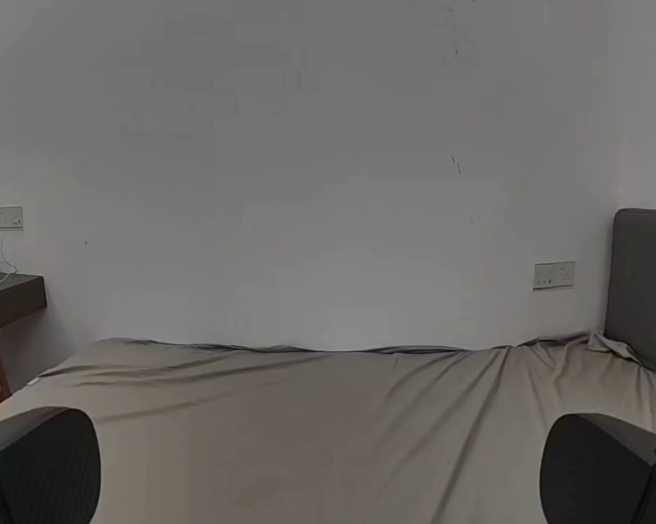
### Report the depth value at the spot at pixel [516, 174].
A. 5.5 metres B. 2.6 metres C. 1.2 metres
C

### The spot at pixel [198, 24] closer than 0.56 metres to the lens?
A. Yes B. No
B

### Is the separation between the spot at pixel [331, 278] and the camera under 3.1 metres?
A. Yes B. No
A

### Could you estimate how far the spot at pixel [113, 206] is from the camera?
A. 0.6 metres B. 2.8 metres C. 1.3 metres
C

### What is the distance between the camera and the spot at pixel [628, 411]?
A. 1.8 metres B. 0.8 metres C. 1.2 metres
B

